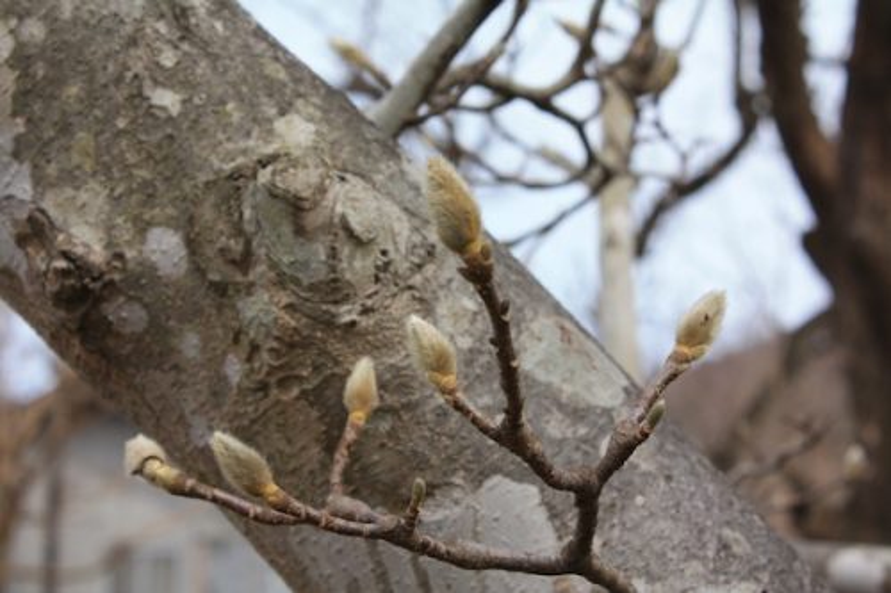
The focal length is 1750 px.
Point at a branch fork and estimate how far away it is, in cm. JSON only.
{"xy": [446, 383], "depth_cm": 41.8}
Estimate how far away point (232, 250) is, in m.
0.475
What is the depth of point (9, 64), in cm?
49.4
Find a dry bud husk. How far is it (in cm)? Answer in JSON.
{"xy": [453, 209], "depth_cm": 39.3}
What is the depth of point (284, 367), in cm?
47.6
